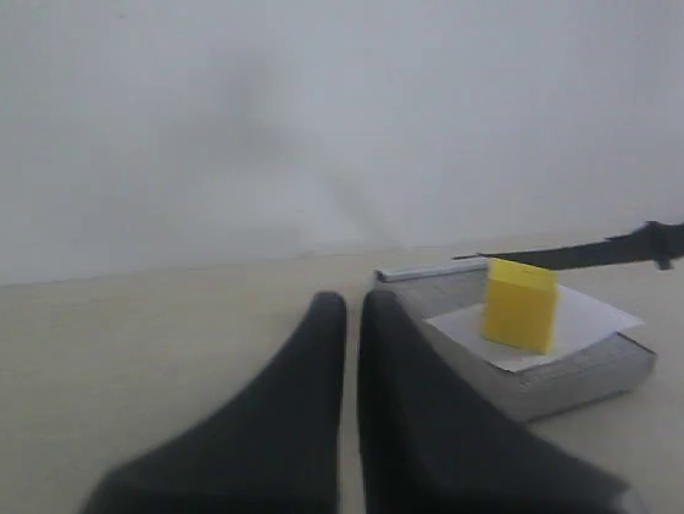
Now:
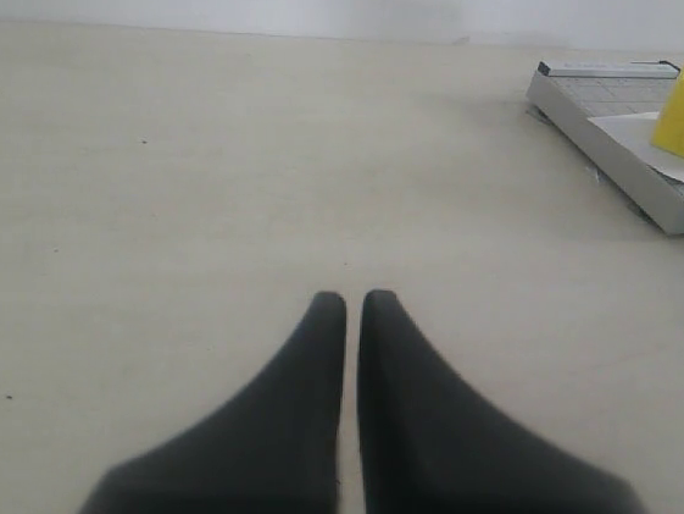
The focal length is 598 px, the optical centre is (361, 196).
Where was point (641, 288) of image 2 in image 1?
hidden
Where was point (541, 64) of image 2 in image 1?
[377, 272]
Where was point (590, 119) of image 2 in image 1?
[426, 319]
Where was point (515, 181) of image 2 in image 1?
hidden
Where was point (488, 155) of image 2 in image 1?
hidden
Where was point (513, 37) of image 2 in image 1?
[354, 245]
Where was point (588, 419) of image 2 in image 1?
out of view
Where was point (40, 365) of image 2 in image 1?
out of view
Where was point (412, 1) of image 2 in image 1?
[255, 228]
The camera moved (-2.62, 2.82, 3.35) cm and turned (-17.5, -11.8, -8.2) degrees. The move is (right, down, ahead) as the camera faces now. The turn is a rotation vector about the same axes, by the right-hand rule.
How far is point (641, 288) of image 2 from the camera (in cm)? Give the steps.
In image 1: hidden, so can't triangulate
Depth by eye ≈ 41.3 cm
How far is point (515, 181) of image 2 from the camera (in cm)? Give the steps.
In image 1: hidden, so can't triangulate
Depth by eye ≈ 50.1 cm
